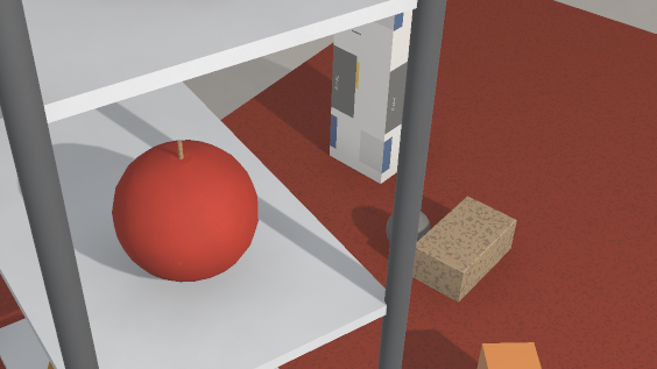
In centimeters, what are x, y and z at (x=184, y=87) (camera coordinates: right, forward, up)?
(-10.4, 67.3, 7.0)

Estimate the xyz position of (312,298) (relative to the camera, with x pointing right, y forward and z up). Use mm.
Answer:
(-9, 512, -63)

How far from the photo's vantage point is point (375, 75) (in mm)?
841

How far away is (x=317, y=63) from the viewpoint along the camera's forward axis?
3.537ft

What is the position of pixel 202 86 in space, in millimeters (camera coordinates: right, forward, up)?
(-307, 2264, 237)

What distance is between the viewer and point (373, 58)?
2.733ft

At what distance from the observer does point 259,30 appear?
362 mm

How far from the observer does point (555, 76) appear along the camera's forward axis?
107.1 cm

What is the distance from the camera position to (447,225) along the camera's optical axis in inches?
31.77

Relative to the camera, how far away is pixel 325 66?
107.3cm

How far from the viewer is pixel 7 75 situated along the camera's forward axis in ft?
0.978

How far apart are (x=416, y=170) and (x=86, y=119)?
0.287 m

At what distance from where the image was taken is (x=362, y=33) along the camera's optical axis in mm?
827

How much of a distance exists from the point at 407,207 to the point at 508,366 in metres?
0.242
